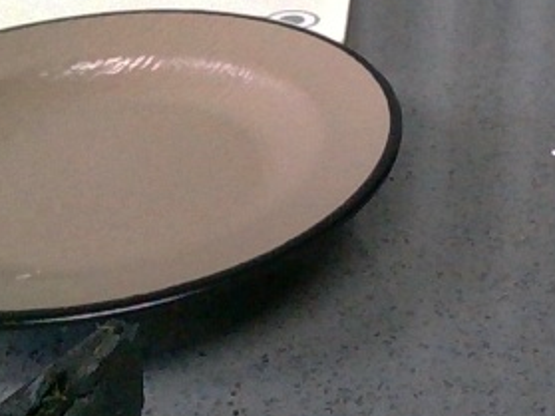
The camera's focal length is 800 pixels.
Which one is closer to the lens, the spot at [102, 130] or the spot at [428, 68], in this image?

the spot at [102, 130]

Which is the more distant of the spot at [530, 257] and the spot at [478, 114]?

the spot at [478, 114]

What's the range from the camera to the spot at [46, 323]? Round it.

about 0.21 m

between the spot at [150, 307] and the spot at [146, 367] which is further from camera

the spot at [146, 367]

How far off is the spot at [530, 257] from the spot at [150, 307]? Round it.

about 0.16 m

Calculate the distance from the spot at [102, 130] to the spot at [146, 367]. Round it.

about 0.13 m

